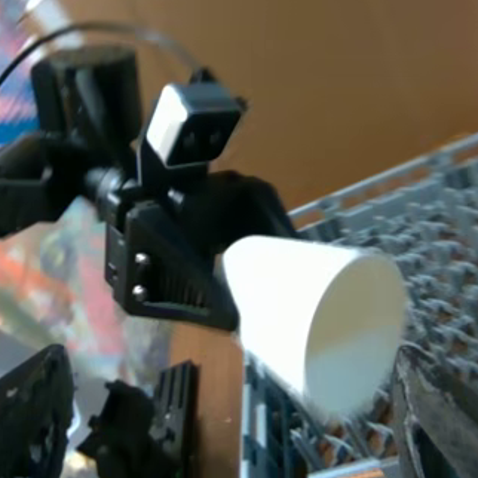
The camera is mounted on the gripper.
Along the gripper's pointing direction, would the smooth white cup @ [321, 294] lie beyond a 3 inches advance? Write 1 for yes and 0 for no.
1
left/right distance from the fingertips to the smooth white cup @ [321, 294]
Right: 3.9 centimetres
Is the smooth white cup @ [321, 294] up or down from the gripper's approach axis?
Down
